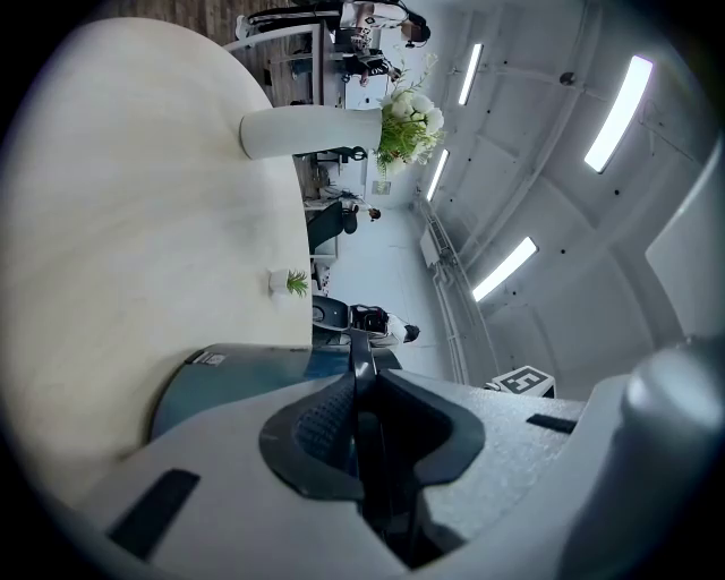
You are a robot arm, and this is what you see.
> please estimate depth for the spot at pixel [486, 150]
Roughly 2.33 meters
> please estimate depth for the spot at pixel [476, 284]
Roughly 3.29 meters
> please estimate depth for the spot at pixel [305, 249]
Roughly 0.72 meters
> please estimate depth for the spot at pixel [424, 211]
Roughly 4.60 meters
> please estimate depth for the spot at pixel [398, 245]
Roughly 4.55 meters
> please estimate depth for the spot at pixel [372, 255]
Roughly 4.25 meters
